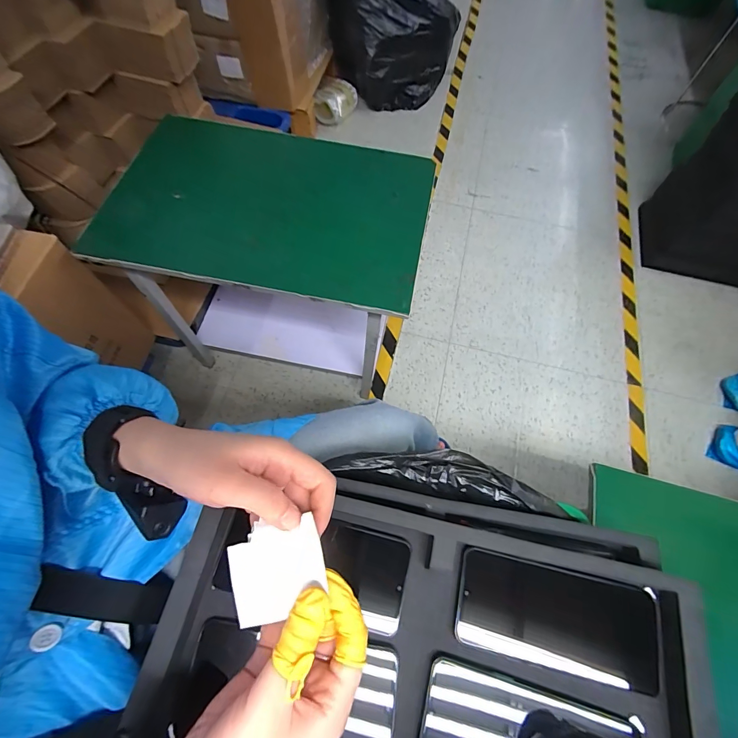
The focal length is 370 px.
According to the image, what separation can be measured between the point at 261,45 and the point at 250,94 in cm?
17.4

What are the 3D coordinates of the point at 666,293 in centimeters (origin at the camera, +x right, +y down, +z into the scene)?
(104.6, -26.4, 129.9)

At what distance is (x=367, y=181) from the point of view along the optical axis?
77.0cm

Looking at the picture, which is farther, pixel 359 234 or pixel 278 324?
pixel 278 324

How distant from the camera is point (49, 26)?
71.8 centimetres

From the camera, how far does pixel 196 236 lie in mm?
649

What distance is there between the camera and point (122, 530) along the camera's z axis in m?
0.370

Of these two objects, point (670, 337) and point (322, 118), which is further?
point (322, 118)

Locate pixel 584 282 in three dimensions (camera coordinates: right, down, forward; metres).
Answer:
(0.755, -0.302, 1.297)

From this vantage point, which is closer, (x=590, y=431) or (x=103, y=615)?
(x=103, y=615)

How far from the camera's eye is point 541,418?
1.074 meters

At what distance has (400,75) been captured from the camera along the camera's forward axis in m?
1.532

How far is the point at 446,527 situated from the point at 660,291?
1424 mm

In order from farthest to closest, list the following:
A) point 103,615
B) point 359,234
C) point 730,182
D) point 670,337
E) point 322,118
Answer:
point 322,118, point 670,337, point 730,182, point 359,234, point 103,615

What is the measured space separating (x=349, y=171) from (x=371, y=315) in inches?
13.14

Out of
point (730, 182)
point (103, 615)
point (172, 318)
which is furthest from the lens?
point (730, 182)

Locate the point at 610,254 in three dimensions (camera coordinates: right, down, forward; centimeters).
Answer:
(86.8, -41.2, 132.9)

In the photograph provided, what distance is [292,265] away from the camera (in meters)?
0.648

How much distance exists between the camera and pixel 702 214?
3.795 ft

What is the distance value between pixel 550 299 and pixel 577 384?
31.8cm

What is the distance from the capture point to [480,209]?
55.09 inches

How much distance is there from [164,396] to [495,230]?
1315 mm

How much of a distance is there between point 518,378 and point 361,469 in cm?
86.0
